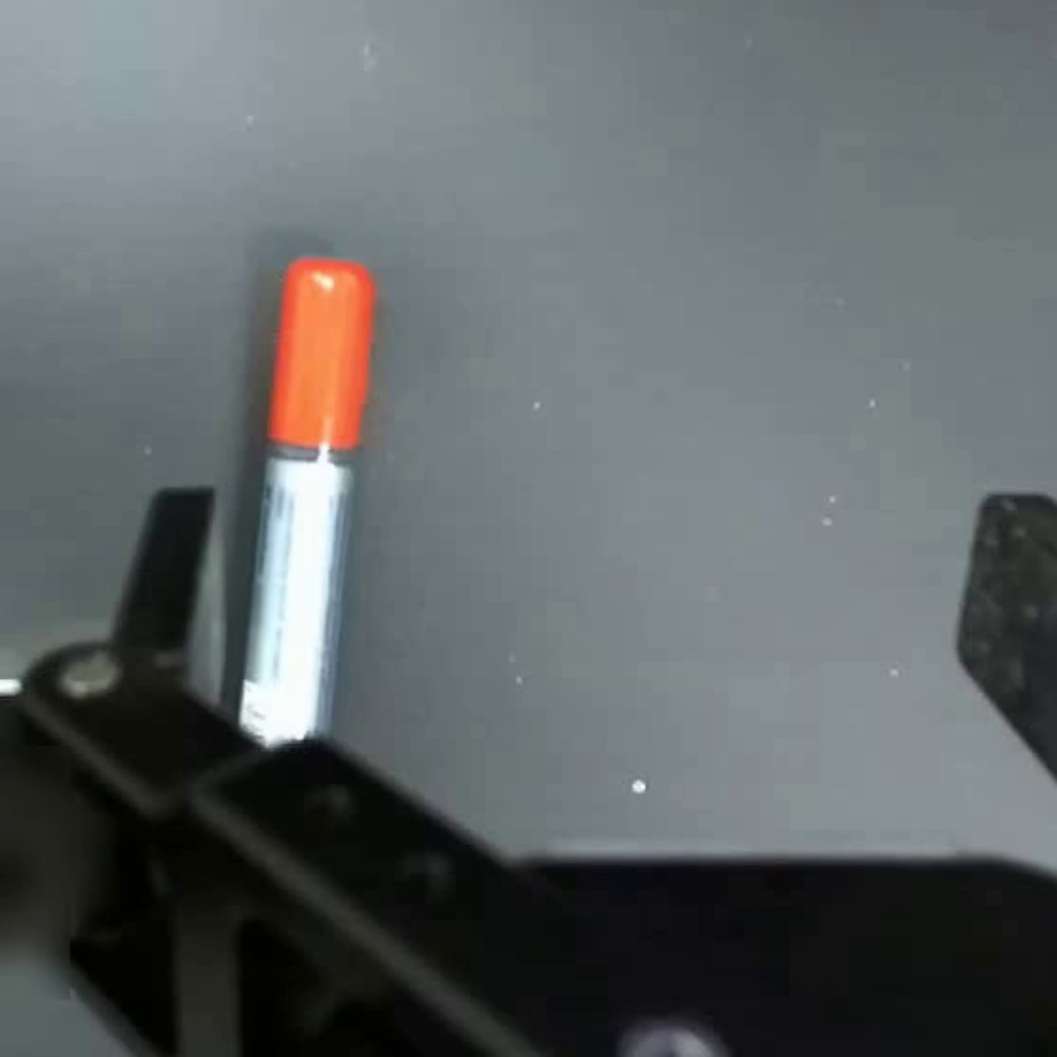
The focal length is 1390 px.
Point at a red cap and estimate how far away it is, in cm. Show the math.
Location: (329, 285)
Opposite edges: (313, 446), (334, 261)
Size in the image = √((334 − 313)² + (446 − 261)²) = 186 px
True size ≈ 3.7 cm
Distance from the camera = focal length × true size ÷ size in the image = 1390 × 3.7 ÷ 186 = 27.7 cm
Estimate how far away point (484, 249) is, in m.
0.290
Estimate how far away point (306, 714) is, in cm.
28.3
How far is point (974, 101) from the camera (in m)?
0.298
